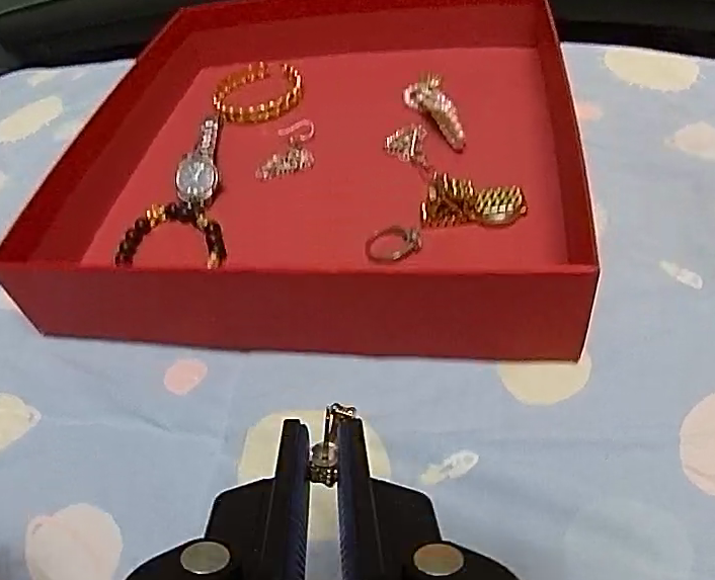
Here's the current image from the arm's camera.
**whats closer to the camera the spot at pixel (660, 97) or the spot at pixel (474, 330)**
spot at pixel (474, 330)

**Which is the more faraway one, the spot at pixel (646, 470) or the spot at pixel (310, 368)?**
spot at pixel (310, 368)

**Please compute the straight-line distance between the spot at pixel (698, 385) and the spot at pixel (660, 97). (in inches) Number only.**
7

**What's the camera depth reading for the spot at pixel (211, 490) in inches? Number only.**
8

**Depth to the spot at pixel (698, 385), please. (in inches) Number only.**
8

